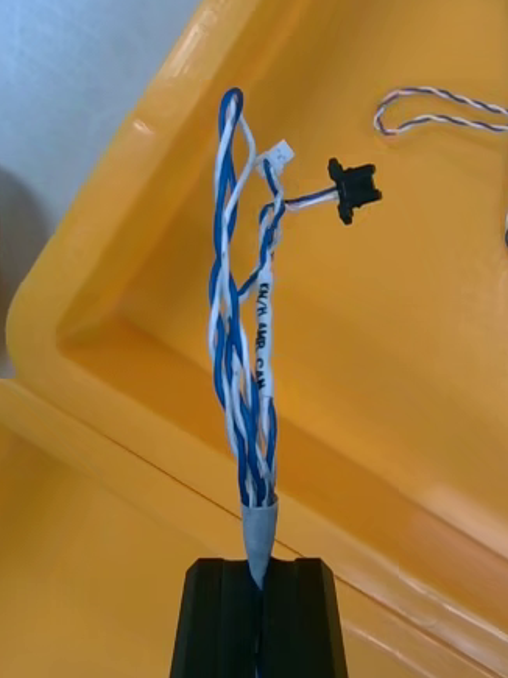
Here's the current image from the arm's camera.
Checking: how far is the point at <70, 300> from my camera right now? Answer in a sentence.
That's 197 mm.
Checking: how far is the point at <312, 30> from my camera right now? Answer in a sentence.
That's 239 mm.
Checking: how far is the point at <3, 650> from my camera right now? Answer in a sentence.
That's 291 mm.
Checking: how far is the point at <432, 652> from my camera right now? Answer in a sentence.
That's 218 mm.
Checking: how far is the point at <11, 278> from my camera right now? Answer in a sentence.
That's 264 mm.
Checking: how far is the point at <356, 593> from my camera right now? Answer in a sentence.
That's 214 mm.
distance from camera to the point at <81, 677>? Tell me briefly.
Close to 293 mm.
